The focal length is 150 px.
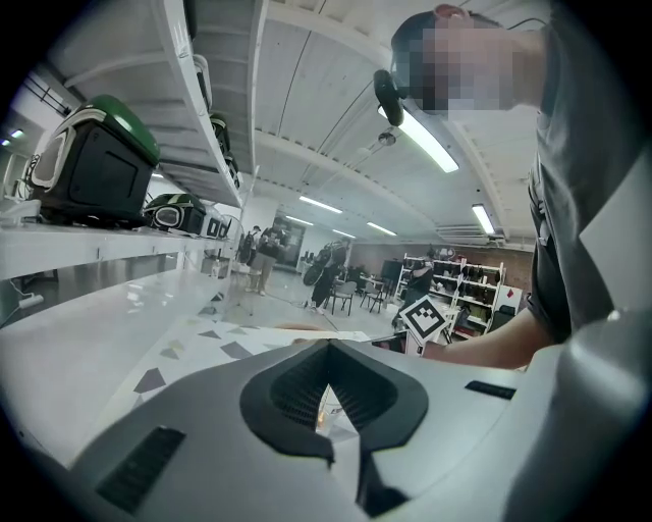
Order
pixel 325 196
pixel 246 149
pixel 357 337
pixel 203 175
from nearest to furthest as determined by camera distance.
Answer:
pixel 357 337 → pixel 203 175 → pixel 246 149 → pixel 325 196

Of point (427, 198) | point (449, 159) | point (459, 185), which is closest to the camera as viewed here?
point (449, 159)

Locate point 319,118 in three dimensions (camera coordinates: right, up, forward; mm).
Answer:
(-93, 1948, 1655)

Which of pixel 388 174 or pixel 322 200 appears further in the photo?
pixel 322 200

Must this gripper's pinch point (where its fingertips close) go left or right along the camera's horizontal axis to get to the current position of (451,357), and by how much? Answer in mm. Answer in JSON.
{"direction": "right", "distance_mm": 211}

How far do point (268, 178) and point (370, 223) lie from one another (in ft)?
10.42

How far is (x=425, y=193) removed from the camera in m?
2.67

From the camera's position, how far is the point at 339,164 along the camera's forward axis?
2.59 meters

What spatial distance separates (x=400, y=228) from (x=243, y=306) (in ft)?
15.09

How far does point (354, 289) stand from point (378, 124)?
2977 mm

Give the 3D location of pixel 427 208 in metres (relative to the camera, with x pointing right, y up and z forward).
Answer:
(2.423, 1.269, 3.200)

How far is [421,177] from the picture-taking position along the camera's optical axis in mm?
2285

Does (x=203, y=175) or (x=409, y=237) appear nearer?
(x=203, y=175)

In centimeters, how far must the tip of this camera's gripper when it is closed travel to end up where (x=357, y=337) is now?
65.6

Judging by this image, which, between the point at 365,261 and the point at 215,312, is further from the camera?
the point at 365,261

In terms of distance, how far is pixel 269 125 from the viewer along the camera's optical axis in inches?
74.21

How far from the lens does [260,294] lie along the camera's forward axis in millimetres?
3169

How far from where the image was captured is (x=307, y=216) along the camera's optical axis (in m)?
4.40

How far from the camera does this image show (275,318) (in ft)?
7.65

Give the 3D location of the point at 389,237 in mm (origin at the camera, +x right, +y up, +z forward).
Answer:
(1941, 744, 4482)

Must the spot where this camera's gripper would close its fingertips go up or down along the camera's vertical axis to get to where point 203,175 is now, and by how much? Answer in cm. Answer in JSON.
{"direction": "up", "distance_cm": 60.6}

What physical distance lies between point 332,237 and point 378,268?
164.1 cm

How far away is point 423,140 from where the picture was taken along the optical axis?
1198 millimetres

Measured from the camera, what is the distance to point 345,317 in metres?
3.19

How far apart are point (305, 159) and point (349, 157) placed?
79.0 centimetres

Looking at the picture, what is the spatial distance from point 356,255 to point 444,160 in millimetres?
3312

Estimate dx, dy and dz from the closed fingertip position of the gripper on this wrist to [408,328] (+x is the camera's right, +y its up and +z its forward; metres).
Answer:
(0.129, -0.060, 0.119)
